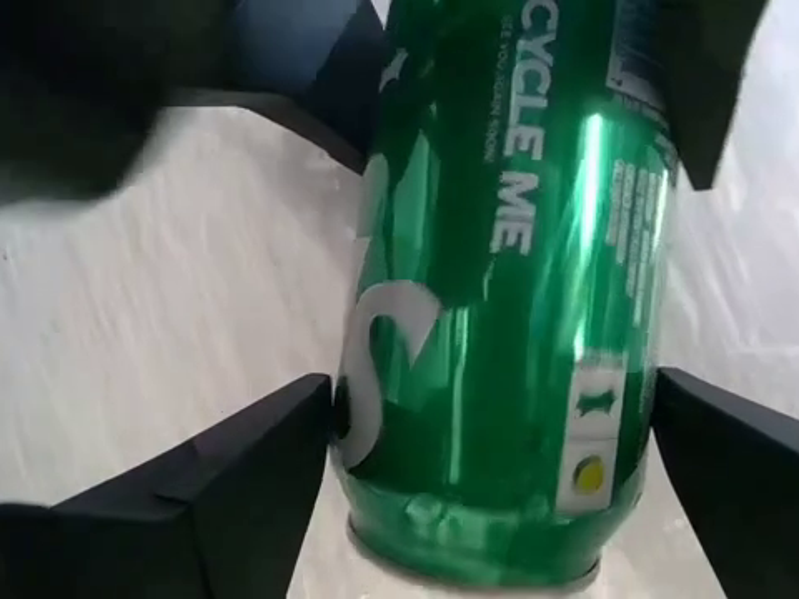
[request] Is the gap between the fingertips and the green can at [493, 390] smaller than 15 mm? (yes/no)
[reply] No.
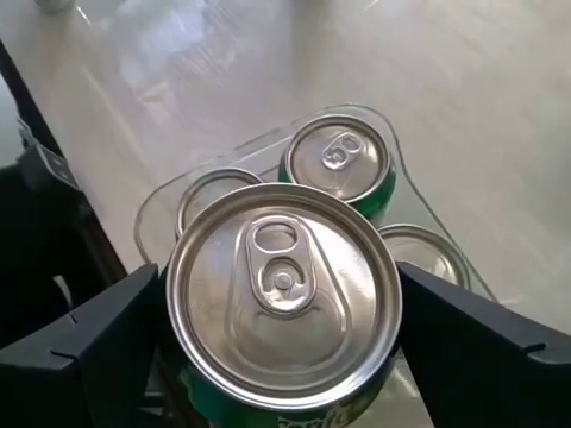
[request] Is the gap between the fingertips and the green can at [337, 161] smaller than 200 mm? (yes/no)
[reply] Yes.
